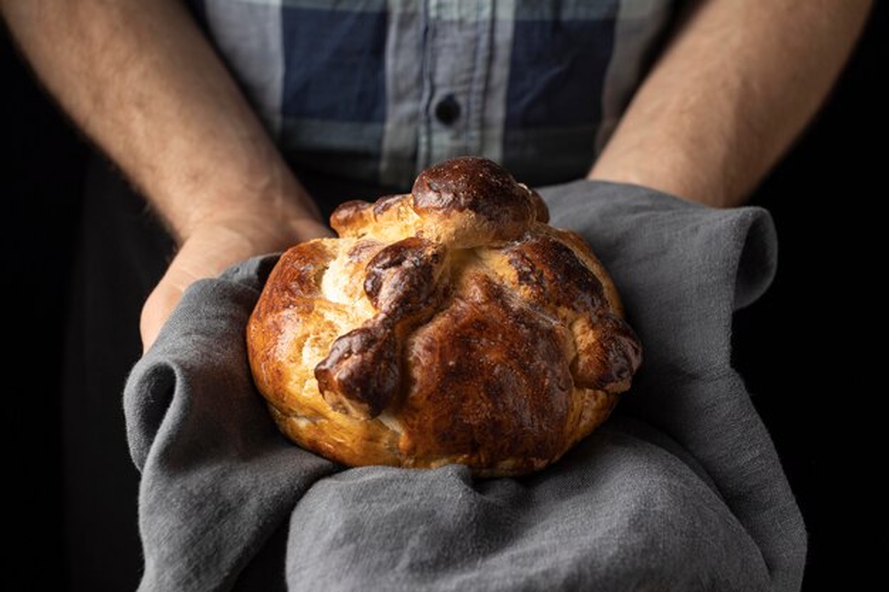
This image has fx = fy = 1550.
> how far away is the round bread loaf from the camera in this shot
684 mm
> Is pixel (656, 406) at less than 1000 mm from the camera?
yep
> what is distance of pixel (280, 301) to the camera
716 mm
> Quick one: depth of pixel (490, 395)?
682 mm
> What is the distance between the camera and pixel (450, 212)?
704 mm
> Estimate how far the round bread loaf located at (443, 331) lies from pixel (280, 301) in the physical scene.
83 mm
